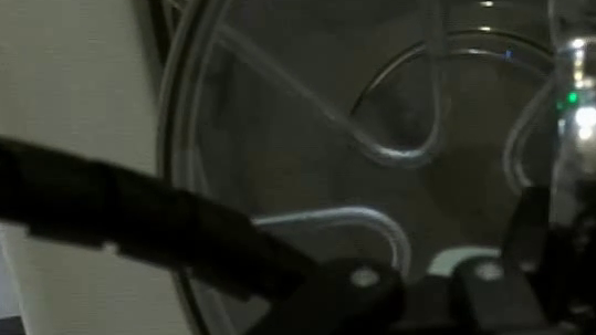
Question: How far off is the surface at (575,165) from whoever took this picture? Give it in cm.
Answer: 14.7

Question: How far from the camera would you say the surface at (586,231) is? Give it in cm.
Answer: 14.2

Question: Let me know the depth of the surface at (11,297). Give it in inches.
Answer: 55.2

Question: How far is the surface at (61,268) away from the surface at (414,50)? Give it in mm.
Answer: 159

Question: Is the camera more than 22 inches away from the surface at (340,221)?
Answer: No.

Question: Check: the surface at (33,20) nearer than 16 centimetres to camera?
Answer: No.

